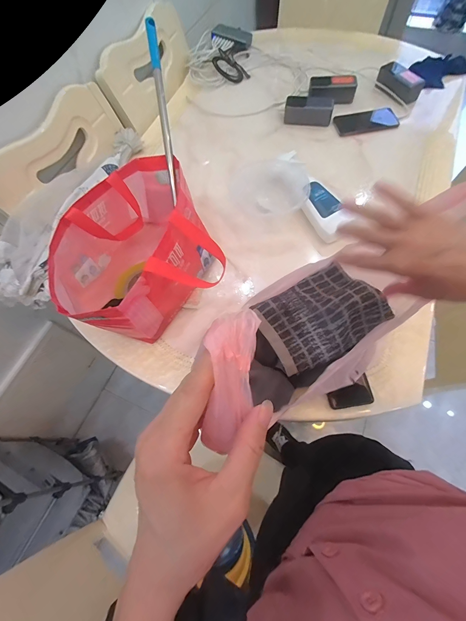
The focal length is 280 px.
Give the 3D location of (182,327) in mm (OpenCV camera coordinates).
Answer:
(-104, 34, 583)

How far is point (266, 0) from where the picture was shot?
153.8 cm

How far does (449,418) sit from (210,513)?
1.533m

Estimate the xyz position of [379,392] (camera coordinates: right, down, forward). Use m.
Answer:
(0.258, 0.144, 0.502)

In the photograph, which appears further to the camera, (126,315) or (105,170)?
(105,170)

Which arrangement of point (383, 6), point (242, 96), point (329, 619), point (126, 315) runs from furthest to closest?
point (383, 6), point (242, 96), point (126, 315), point (329, 619)

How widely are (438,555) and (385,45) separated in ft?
4.678

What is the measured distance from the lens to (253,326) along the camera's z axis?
0.181 m

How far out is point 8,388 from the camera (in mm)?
1027

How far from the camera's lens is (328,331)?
0.444 m

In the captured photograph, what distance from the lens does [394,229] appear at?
0.279 metres

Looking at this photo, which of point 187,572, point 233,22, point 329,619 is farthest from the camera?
point 233,22

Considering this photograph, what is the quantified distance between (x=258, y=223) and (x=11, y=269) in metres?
0.559

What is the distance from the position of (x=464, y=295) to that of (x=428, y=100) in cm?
99.3

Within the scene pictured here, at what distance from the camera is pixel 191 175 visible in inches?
30.28

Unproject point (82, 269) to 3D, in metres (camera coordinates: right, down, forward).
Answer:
(-0.308, -0.084, 0.583)

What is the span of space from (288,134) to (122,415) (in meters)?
1.346

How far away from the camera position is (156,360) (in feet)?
1.847

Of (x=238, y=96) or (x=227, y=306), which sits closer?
(x=227, y=306)

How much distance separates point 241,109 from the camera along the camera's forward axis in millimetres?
908

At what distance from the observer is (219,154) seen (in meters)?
0.822

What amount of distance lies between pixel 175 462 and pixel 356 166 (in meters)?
0.831

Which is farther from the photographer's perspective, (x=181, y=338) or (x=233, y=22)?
(x=233, y=22)
